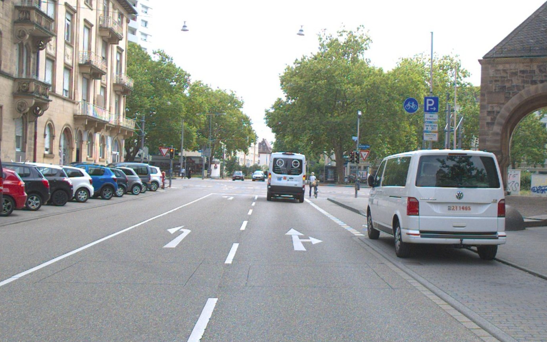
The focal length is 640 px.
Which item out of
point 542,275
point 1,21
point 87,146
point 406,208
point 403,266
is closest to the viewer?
point 542,275

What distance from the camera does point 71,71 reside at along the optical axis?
4431cm

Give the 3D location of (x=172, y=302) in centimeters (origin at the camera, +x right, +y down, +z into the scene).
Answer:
(-120, 148, 756)

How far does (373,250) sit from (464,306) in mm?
5540

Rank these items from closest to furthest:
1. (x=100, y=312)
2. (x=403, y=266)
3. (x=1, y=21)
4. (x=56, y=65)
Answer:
(x=100, y=312) < (x=403, y=266) < (x=1, y=21) < (x=56, y=65)

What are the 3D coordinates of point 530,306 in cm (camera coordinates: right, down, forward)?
(303, 152, 749)

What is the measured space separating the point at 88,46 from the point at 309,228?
117 ft

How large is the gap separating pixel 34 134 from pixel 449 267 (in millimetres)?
31801

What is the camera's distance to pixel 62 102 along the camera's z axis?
4216 centimetres

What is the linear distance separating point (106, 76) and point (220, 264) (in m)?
41.8

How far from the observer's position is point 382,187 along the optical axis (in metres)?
14.2

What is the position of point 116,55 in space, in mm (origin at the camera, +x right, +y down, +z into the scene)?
(-13923, -9760, 56836)

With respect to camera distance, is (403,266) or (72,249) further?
(72,249)

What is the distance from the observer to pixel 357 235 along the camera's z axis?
16175 mm

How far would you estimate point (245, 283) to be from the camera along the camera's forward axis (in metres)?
8.96

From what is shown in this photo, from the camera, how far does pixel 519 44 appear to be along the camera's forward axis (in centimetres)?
3044

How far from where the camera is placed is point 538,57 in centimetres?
2939

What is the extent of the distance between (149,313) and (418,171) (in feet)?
20.3

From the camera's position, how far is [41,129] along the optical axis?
1512 inches

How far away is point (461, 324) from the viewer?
658cm

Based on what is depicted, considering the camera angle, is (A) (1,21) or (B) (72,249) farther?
(A) (1,21)

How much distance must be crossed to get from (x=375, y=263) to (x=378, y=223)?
12.1 ft

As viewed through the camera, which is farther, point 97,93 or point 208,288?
point 97,93
